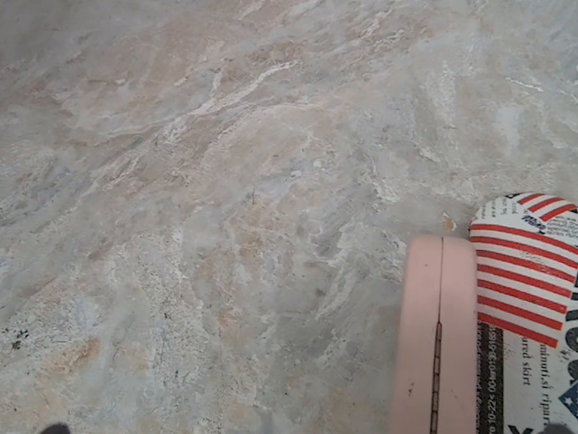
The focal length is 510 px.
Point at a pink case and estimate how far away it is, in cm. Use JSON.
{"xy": [435, 328], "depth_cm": 20.2}
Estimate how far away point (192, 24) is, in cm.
47.5
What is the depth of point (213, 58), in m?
0.44
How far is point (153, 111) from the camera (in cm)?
41.2
